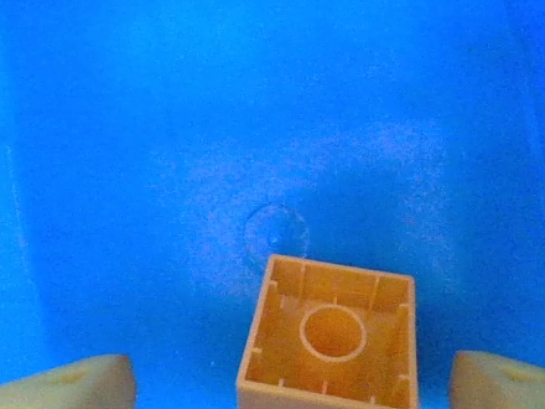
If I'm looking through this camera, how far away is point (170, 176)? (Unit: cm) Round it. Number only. 12
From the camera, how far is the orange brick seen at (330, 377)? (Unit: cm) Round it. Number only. 9
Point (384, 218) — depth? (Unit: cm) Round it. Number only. 11
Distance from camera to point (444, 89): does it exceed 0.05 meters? Yep.
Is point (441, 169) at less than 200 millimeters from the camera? Yep.
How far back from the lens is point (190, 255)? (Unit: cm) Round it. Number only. 12
